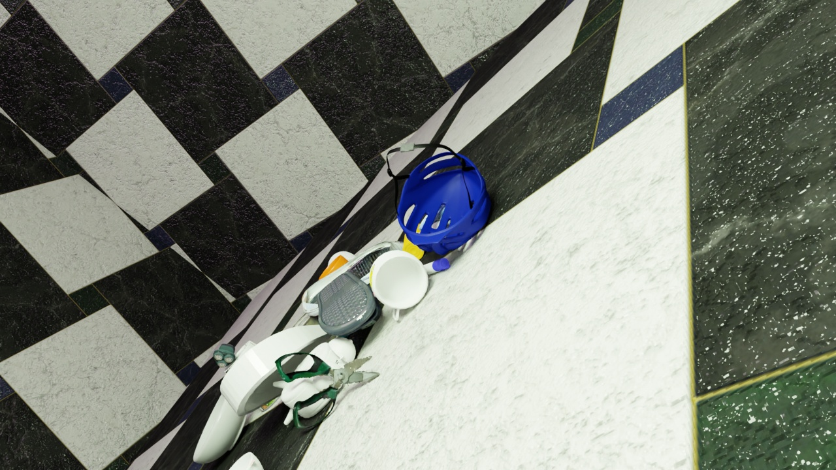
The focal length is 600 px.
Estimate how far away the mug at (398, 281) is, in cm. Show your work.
Endpoints: (378, 256), (418, 303)
True size ≈ 10.2 cm
Size in the image = √((418 - 378)² + (303 - 256)²) = 62 px
Distance = focal length × true size / size in the image = 600 × 10.2 / 62 = 98.7 cm
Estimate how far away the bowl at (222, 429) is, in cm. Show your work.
Endpoints: (225, 398), (194, 462)
True size ≈ 15.8 cm
Size in the image = √((225 - 194)² + (462 - 398)²) = 71 px
Distance = focal length × true size / size in the image = 600 × 15.8 / 71 = 133.5 cm
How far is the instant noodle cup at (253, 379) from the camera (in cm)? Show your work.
Endpoints: (249, 342), (248, 413)
True size ≈ 16.0 cm
Size in the image = √((249 - 248)² + (413 - 342)²) = 71 px
Distance = focal length × true size / size in the image = 600 × 16.0 / 71 = 135.2 cm
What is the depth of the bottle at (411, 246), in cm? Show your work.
Endpoints: (403, 238), (423, 256)
True size ≈ 5.5 cm
Size in the image = √((423 - 403)² + (256 - 238)²) = 27 px
Distance = focal length × true size / size in the image = 600 × 5.5 / 27 = 122.2 cm
